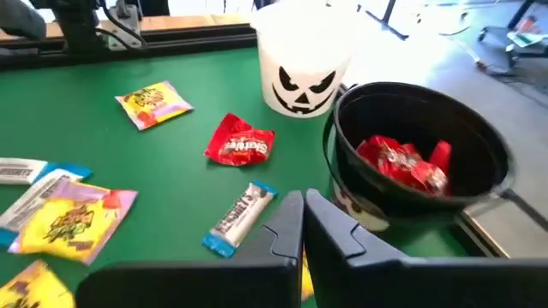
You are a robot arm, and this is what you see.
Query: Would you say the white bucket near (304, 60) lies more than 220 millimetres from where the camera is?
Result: Yes.
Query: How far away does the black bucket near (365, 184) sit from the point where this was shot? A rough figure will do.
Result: 218 millimetres.
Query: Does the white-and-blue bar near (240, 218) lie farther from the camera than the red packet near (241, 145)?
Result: No.
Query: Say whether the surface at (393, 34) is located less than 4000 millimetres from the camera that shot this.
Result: Yes.
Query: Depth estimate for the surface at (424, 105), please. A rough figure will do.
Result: 290 millimetres.
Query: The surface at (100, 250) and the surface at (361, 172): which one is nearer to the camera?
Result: The surface at (361, 172).
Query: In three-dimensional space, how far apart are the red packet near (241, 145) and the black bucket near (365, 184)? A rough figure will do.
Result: 173 millimetres.
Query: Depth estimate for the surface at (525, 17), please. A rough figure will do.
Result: 2974 millimetres.
